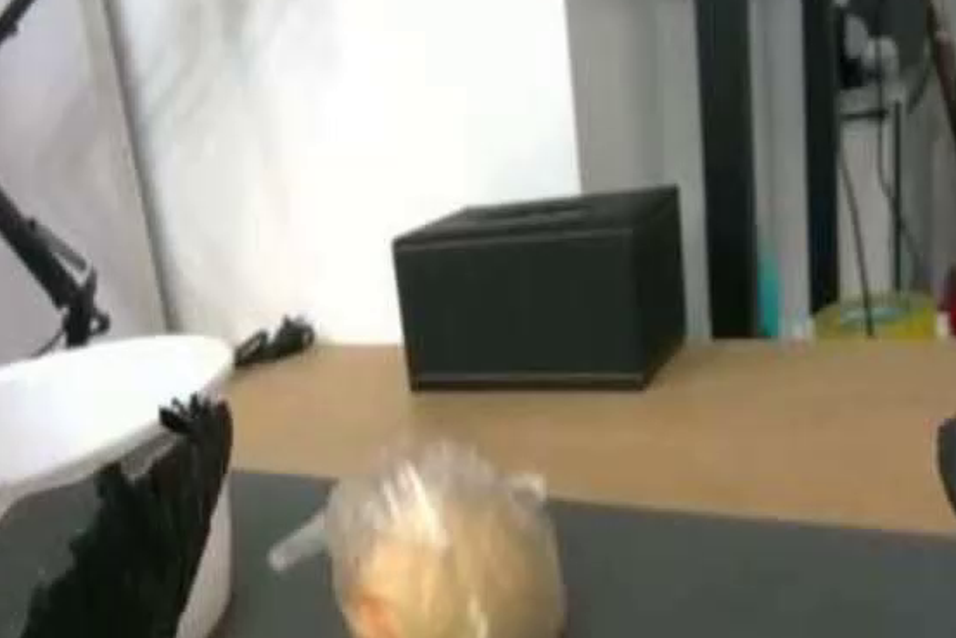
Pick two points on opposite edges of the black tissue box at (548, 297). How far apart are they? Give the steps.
Physical size ≈ 22.1 cm
Opposite edges: (402, 311), (681, 285)
Size in the image = √((681 − 402)² + (311 − 285)²) = 280 px
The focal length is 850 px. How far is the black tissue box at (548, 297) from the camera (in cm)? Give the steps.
Distance from the camera = focal length × physical size ÷ size in the image = 850 × 22.1 ÷ 280 = 67.1 cm
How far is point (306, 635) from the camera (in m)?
0.391
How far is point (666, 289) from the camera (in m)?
0.640
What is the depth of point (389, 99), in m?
0.807
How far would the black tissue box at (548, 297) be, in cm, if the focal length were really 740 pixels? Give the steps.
Distance from the camera = focal length × physical size ÷ size in the image = 740 × 22.1 ÷ 280 = 58.4 cm
